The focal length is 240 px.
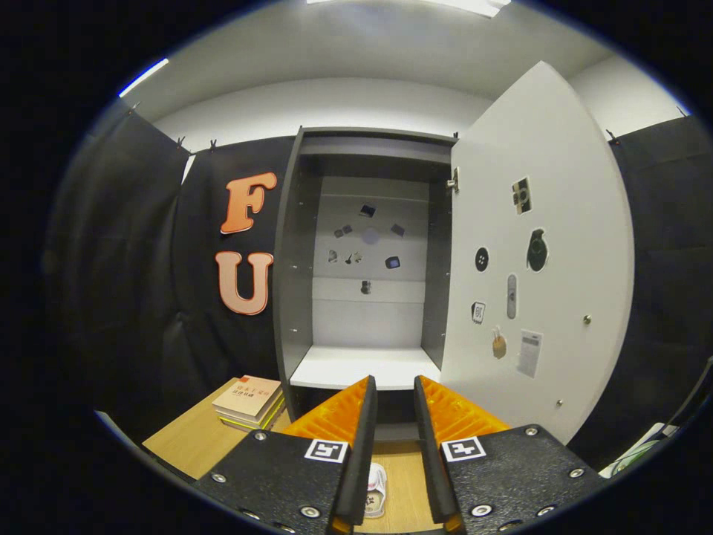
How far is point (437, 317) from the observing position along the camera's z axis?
1.895 feet

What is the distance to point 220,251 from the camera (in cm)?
100.6

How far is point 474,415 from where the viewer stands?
7.7 cm

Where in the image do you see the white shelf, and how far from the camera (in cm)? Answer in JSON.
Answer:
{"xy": [360, 366], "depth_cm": 54.0}

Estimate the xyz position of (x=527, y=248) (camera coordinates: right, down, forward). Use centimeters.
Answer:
(18.3, -2.6, 21.6)

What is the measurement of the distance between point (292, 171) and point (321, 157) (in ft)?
0.320

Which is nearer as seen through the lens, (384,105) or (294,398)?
(294,398)

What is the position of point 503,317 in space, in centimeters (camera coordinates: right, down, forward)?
(17.9, 7.1, 25.5)

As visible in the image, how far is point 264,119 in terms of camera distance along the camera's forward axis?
1.074m

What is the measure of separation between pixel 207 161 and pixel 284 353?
4.114ft

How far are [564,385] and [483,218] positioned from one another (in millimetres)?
286

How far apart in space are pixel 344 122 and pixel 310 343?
126.3cm

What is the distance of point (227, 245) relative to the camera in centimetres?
100.8

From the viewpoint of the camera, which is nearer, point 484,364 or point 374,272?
point 484,364

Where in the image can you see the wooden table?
(189, 438)

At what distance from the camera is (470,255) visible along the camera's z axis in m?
0.369

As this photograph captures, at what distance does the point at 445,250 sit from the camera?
1.784 feet

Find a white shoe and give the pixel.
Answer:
[376,490]

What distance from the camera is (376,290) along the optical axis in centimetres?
73.4

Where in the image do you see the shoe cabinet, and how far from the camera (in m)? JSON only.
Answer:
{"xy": [290, 260], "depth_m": 0.502}

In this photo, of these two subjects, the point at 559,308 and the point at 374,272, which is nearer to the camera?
the point at 559,308
